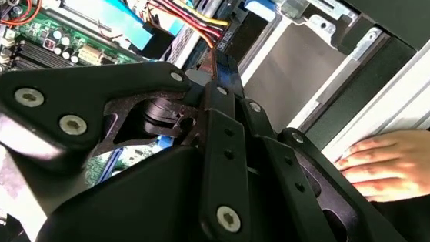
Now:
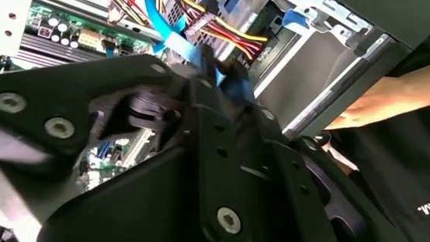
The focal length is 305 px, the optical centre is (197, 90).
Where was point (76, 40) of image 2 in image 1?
[77, 55]
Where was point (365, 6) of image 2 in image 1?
out of view
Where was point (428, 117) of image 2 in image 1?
out of view
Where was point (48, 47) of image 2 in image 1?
[51, 60]
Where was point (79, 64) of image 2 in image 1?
on the gripper
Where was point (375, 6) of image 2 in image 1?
out of view
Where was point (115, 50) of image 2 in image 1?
hidden
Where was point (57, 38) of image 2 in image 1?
[59, 51]
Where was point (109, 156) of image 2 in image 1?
hidden
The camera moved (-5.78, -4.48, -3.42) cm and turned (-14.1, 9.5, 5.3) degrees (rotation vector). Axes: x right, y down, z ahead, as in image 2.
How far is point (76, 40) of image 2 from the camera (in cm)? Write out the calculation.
In image 1: (77, 55)
Lens distortion: small
Without the rotation = (77, 55) rotated by (14.1, -9.5, -5.3) degrees = (-3, -16)
Parallax in x = -3 - 76 = -79 px
Pixels from centre = -3 - 197 = -200 px
Depth = (focal length · move right - pixels from centre · move ahead) / parallax = (305 · (-5.78) - (-200) · (-3.42)) / (-79) = (-1762.9 - 684) / (-79) = -2446.9 / (-79) = 31.0 cm
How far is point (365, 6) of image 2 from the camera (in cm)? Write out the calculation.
In image 1: out of view, so can't triangulate
Depth by eye ≈ 16.9 cm
